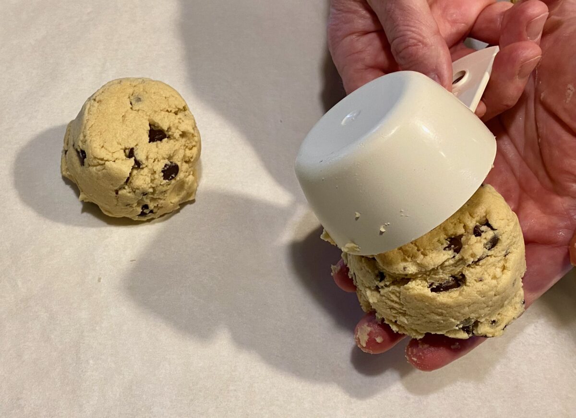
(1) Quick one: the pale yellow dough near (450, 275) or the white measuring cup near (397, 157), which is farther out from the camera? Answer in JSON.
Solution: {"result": "pale yellow dough"}
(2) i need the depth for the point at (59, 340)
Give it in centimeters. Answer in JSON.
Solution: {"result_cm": 34.4}
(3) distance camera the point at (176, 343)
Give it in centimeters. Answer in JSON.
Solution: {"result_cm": 34.8}
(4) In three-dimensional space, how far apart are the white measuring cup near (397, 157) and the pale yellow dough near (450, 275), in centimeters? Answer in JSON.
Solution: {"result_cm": 6.5}
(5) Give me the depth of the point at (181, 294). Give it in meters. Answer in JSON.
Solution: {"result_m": 0.357}
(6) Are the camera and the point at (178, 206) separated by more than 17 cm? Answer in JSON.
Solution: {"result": true}
